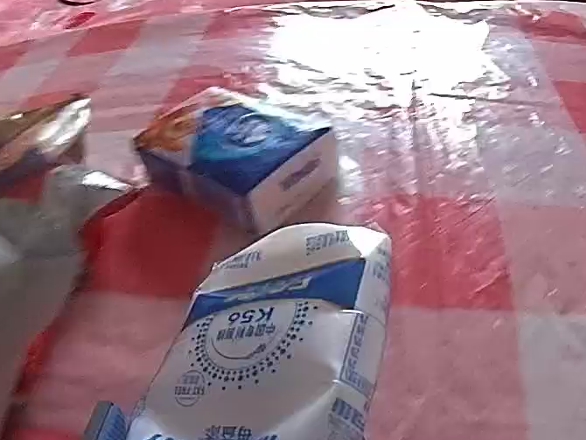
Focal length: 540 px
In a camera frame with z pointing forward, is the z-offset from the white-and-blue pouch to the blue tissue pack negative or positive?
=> positive
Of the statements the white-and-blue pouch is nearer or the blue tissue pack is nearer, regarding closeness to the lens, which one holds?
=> the white-and-blue pouch is nearer
